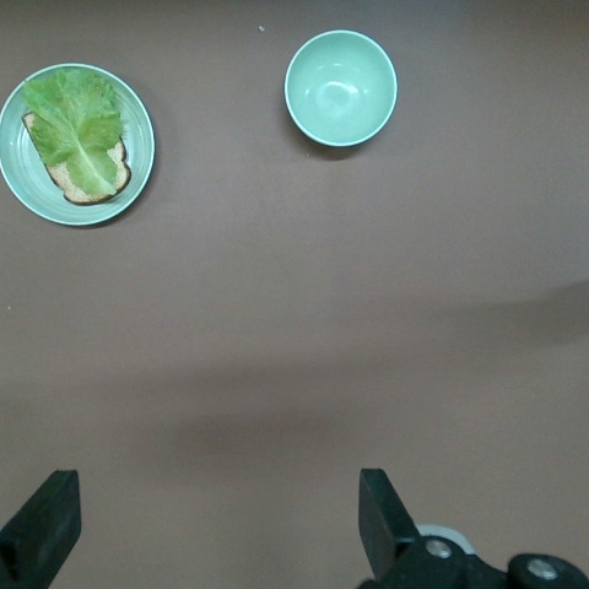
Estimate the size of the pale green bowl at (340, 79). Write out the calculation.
True size: about 13.3 cm
Edges: (341, 31), (341, 146)
Apparent size = 146 - 31 = 115 px
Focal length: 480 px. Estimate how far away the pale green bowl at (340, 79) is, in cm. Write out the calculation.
Distance from the camera = focal length * true size / apparent size = 480 * 13.3 / 115 = 55.5 cm
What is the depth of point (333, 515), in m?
0.671
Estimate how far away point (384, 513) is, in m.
0.120
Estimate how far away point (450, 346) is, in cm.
64.9
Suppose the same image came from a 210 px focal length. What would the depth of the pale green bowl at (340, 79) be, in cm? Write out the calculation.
Distance from the camera = focal length * true size / apparent size = 210 * 13.3 / 115 = 24.3 cm
